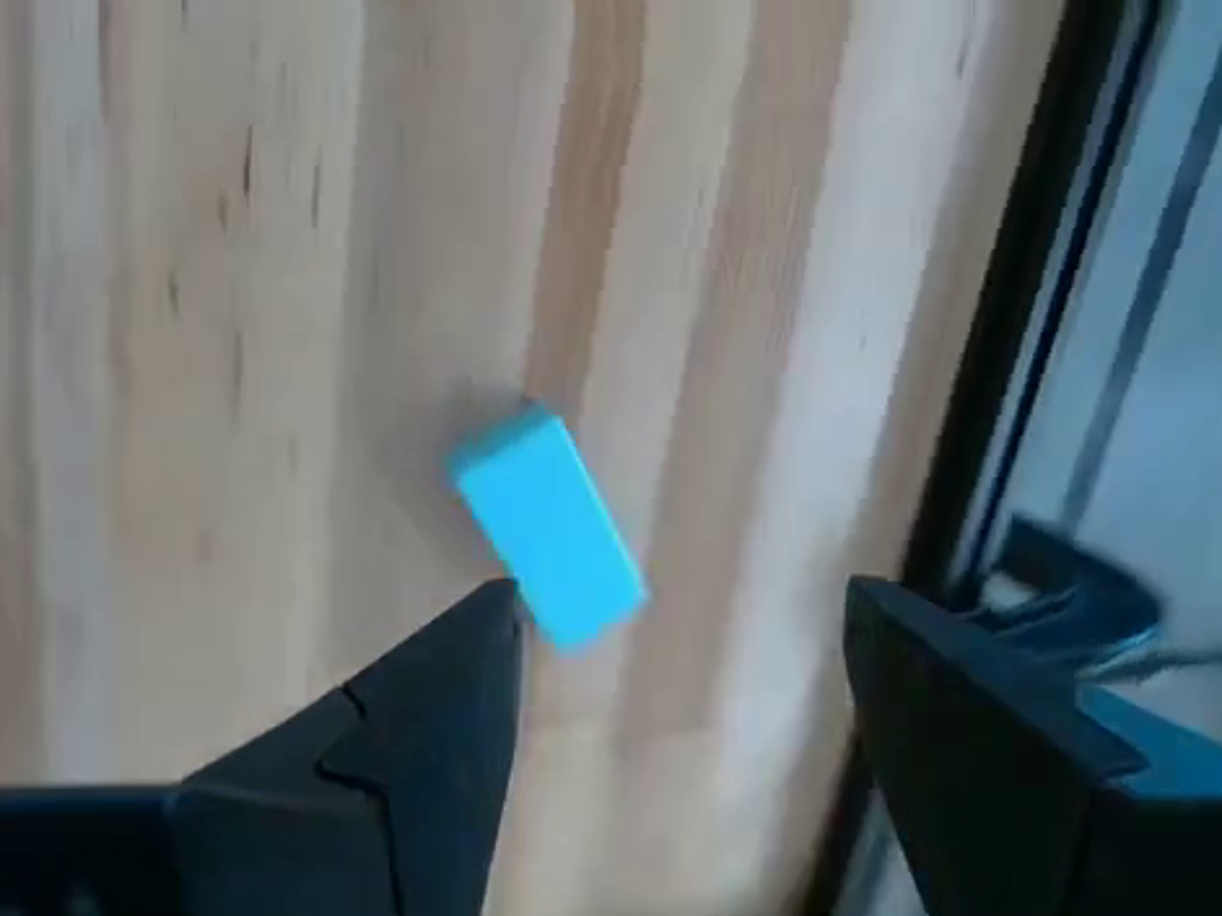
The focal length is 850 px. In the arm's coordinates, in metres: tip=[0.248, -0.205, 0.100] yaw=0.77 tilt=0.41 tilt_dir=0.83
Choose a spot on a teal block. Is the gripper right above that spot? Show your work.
Teal block: at (525, 483)
Spot straight below the gripper: (472, 406)
Offset right in the image: about 0.008 m
Offset up in the image: about -0.016 m
Image right, in the arm's axes = (cos(yaw), sin(yaw)) = (cos(0.77), sin(0.77)) = (0.718, 0.696)
Image up, in the arm's axes = (-sin(yaw), cos(yaw)) = (-0.696, 0.718)
Move = offset right * image right + offset up * image up = 0.008 * (0.718, 0.696) + (-0.016) * (-0.696, 0.718) = (0.017, -0.006) m
New position = tip + move = (0.248, -0.205) + (0.017, -0.006) = (0.265, -0.211) m
Length of the move = sqrt(0.017^2 + (-0.006)^2) = 0.018 m
Lined up (within 0.02 m)? 0.018 < 0.02, so yes
